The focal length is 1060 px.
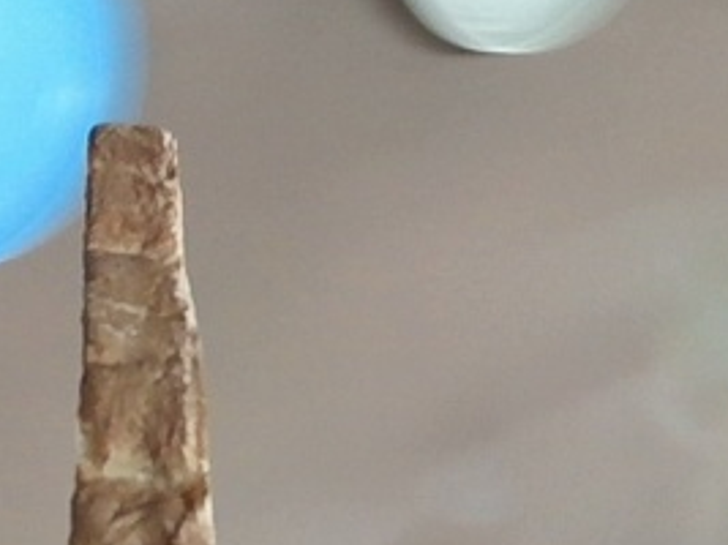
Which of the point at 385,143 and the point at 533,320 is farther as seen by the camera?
the point at 533,320

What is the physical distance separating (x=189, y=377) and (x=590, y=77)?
64.2 centimetres

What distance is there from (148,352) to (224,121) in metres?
0.460

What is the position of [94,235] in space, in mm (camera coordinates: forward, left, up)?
(159, 41, 6)

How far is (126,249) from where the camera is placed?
158mm

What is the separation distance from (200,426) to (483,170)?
0.596 m

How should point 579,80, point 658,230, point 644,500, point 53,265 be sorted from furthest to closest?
point 644,500 → point 658,230 → point 579,80 → point 53,265

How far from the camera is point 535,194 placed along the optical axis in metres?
0.762

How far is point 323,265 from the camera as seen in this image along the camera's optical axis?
0.674 meters

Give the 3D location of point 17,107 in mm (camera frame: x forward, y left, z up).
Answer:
(512, 170, 82)

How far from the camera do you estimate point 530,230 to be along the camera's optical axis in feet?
2.536

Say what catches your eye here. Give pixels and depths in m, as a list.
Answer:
- slice (140, 543): 0.127 m

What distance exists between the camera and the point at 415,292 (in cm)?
73.1

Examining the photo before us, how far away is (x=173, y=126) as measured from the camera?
22.63 inches

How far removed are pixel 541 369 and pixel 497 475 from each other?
94 mm

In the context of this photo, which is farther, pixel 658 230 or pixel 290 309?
pixel 658 230

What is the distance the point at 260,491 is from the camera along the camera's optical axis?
71.3cm

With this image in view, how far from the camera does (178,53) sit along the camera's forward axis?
56.3cm
